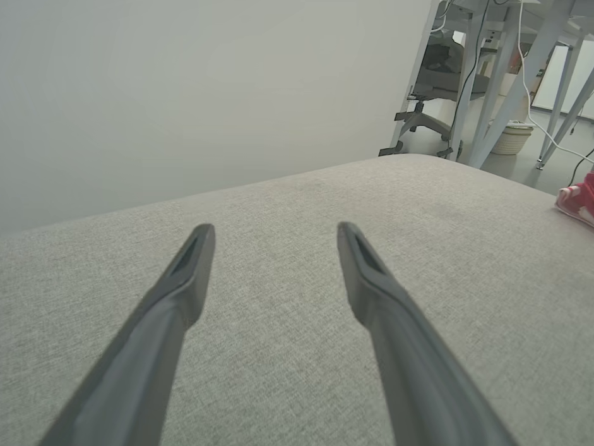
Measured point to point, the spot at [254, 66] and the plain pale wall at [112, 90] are 21.1 centimetres apart.
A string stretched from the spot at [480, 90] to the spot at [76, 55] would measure 151.2 centimetres.
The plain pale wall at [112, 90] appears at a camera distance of 34.7 centimetres.
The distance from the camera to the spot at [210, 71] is 41.6 centimetres.
